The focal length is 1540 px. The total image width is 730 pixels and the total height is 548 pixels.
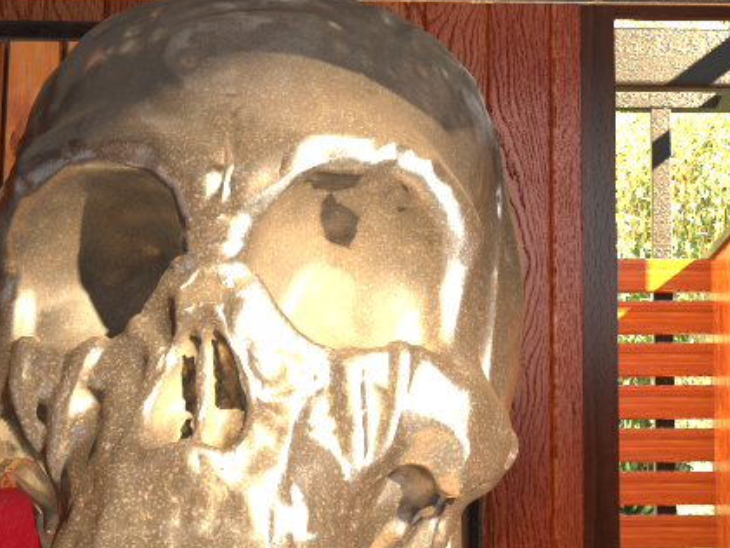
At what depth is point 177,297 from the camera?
11.4 inches

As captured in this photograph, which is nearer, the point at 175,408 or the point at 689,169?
the point at 175,408

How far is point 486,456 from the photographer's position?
31cm

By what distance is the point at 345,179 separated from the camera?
31 cm

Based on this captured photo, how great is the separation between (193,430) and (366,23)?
10cm

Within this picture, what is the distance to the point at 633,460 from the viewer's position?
5965mm

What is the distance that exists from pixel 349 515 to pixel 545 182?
2606mm

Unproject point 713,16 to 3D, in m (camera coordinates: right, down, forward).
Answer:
(0.66, -0.49, 2.89)

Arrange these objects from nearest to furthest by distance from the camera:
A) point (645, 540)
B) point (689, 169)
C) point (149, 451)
point (149, 451)
point (645, 540)
point (689, 169)

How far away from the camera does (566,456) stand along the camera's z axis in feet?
9.15

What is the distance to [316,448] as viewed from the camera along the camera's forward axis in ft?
0.95

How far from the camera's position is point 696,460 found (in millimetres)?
5948

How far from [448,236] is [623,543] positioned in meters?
5.79

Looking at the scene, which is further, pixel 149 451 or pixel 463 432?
pixel 463 432

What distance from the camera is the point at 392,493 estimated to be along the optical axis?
12.3 inches

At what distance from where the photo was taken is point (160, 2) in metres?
0.35

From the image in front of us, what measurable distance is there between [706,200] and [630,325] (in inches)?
218

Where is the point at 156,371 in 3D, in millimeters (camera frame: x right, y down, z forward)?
(-38, 18, 289)

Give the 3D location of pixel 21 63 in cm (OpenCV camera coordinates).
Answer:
(-56, -35, 264)

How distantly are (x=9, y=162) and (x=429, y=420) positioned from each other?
7.87 ft

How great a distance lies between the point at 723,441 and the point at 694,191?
5.38 m

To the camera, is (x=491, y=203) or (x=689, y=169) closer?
(x=491, y=203)

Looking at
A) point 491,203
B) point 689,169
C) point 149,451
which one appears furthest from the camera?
point 689,169
